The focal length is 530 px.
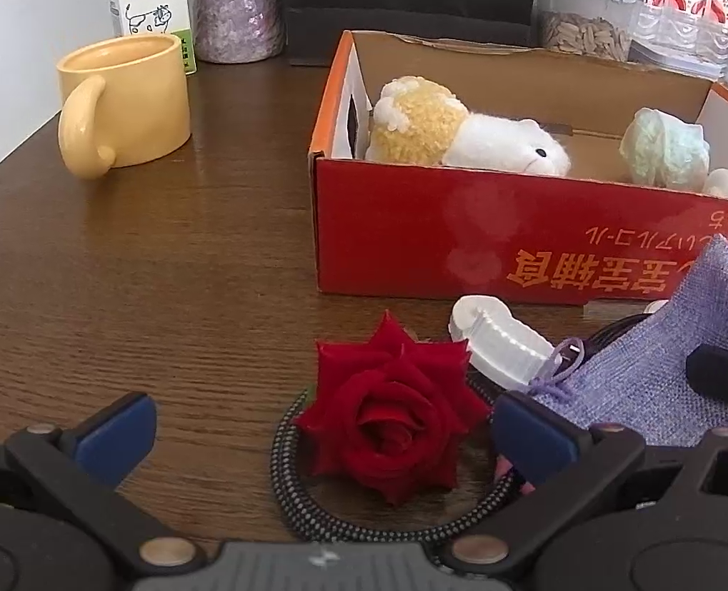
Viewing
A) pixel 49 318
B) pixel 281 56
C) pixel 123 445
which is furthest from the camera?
pixel 281 56

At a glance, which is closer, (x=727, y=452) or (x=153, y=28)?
(x=727, y=452)

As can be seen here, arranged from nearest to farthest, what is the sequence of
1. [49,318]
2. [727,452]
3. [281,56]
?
[727,452] → [49,318] → [281,56]

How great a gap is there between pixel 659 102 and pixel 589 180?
0.911ft

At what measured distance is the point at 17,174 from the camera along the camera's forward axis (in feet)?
1.11

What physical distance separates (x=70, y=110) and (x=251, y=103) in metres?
0.19

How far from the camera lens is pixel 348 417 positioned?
0.15 m

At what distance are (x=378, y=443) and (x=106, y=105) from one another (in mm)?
283

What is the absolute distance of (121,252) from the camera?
0.27 m

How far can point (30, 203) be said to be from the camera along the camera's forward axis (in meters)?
0.31

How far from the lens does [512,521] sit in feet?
0.22

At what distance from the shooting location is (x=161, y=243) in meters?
0.28

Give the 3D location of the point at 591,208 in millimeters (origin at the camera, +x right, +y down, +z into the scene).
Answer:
(95, -35, 206)

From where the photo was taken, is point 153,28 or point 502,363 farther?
point 153,28

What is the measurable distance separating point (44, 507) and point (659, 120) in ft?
1.23

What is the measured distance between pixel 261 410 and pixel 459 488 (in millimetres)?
79

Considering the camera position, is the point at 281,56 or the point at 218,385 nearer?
the point at 218,385

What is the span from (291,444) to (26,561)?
13.0 centimetres

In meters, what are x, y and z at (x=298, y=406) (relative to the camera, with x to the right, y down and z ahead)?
(-0.024, 0.042, 0.196)

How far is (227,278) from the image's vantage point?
25.7 centimetres

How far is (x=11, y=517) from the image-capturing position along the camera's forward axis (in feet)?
0.18

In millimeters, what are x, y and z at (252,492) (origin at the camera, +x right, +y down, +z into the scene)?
(-37, 67, 171)

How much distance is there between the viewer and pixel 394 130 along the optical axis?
0.28 meters
